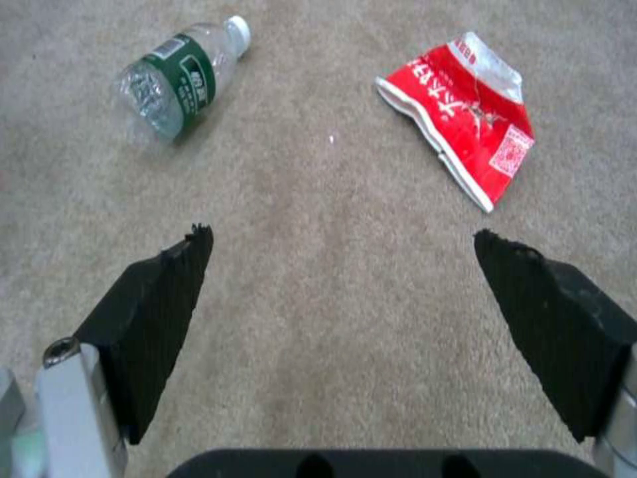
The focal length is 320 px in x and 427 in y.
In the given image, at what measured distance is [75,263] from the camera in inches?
11.04

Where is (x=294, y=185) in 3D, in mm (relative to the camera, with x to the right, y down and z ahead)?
(-23, -41, 321)

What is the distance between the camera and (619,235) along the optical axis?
0.972ft

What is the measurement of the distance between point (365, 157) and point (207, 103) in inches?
6.71

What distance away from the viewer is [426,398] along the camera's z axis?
0.764 ft

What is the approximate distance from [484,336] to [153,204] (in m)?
0.304

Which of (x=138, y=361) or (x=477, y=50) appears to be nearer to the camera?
(x=138, y=361)

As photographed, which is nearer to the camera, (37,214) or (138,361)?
(138,361)

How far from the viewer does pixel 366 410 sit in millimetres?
229

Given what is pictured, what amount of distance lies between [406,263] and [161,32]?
1.324 feet

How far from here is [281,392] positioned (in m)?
0.234

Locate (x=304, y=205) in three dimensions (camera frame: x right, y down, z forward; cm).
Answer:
(-1.3, -2.5, 31.0)

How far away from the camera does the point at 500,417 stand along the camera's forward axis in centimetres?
22.7

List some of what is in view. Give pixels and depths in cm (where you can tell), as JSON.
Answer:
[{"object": "red-and-white packet", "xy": [465, 116], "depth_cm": 34.5}, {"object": "small clear bottle", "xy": [176, 80]}]

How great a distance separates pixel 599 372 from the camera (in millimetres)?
73

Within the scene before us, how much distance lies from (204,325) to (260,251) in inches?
2.57

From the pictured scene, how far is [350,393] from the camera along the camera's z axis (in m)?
0.234

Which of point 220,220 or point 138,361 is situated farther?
point 220,220
